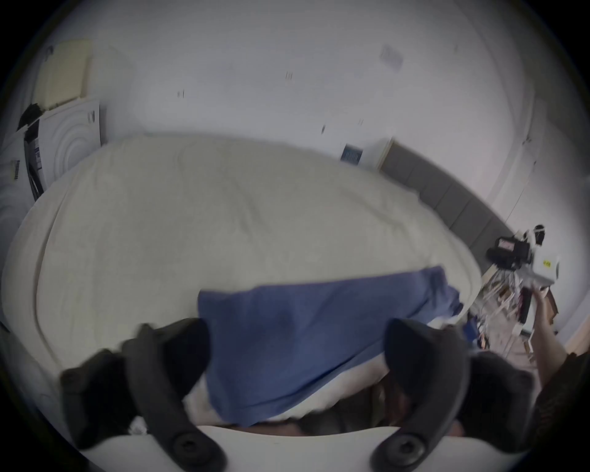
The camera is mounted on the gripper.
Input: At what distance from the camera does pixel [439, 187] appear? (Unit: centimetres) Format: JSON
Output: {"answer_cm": 78.4}
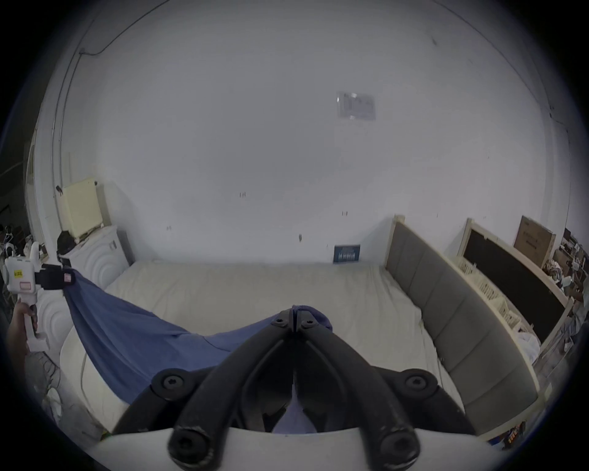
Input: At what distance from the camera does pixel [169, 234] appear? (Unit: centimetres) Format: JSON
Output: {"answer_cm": 110.5}
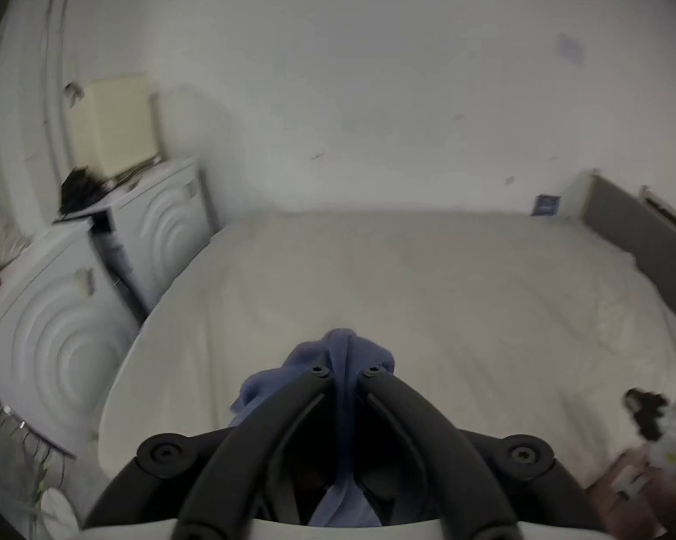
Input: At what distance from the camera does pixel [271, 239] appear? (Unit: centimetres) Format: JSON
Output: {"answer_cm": 98.8}
